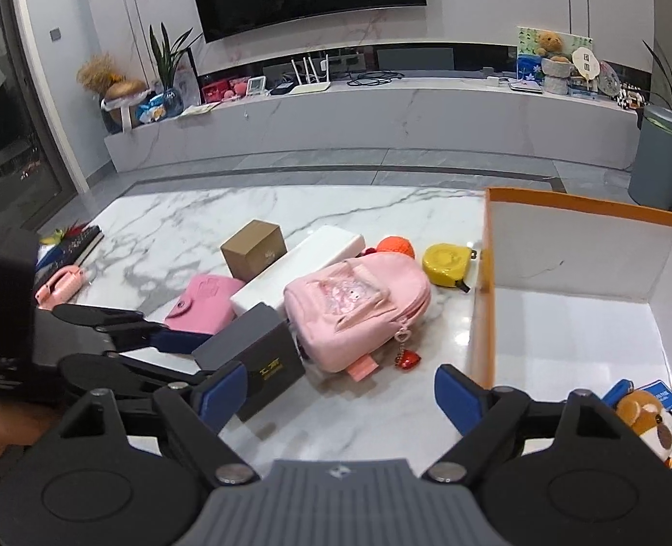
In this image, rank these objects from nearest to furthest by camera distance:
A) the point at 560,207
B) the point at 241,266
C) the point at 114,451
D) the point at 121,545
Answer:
the point at 121,545 < the point at 114,451 < the point at 560,207 < the point at 241,266

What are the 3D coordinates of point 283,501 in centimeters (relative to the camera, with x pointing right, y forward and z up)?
(-0.9, 4.9, -3.7)

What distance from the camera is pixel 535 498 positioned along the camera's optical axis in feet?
0.146

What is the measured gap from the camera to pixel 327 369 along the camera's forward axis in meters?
0.285

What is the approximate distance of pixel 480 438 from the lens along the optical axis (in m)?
0.067

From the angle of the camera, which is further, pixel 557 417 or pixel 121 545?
pixel 557 417

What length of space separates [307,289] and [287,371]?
2.91 inches

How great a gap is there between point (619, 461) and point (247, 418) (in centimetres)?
31.8

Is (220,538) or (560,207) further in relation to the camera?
(560,207)

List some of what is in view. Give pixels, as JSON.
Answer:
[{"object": "red heart charm", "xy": [405, 362]}, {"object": "blue card", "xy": [659, 393]}]

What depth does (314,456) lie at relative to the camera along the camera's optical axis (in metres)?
0.263

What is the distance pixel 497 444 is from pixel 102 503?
0.253 ft

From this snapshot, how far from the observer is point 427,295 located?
0.305m

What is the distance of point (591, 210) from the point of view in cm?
27.0

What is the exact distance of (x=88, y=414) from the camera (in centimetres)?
7.0

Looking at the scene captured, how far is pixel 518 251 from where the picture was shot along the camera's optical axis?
32.6 cm

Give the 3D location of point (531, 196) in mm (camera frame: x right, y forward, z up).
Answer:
(178, 291, 72)

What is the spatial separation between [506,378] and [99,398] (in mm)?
285
